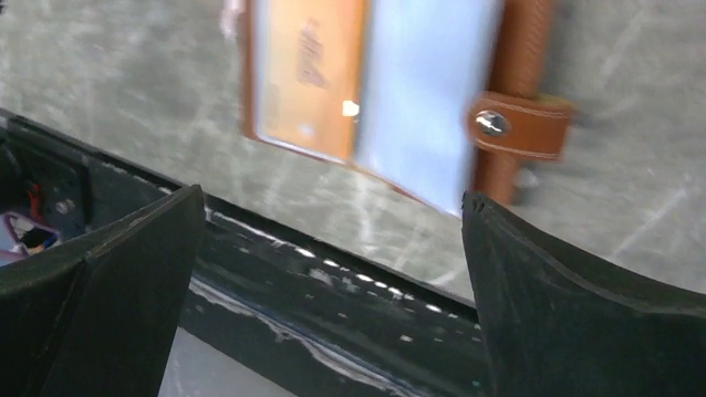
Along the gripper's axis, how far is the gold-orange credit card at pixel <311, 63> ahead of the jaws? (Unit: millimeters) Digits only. 99
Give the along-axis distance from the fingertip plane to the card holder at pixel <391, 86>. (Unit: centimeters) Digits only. 7.3
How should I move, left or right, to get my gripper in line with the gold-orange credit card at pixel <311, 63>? left
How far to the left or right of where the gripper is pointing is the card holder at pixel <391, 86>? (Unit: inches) right 1.0
